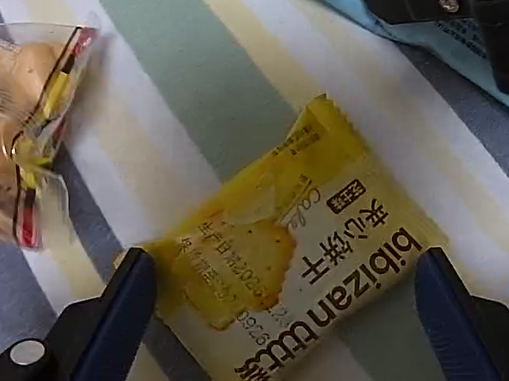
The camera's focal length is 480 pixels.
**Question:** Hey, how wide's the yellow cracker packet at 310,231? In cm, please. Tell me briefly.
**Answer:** The true width of the yellow cracker packet at 310,231 is 4.4 cm.

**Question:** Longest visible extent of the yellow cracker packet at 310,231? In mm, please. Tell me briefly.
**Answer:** A ruler laid along the yellow cracker packet at 310,231 would read about 68 mm.

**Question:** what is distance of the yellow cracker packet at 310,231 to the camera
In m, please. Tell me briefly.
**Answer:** The camera is separated from the yellow cracker packet at 310,231 by 0.117 m.

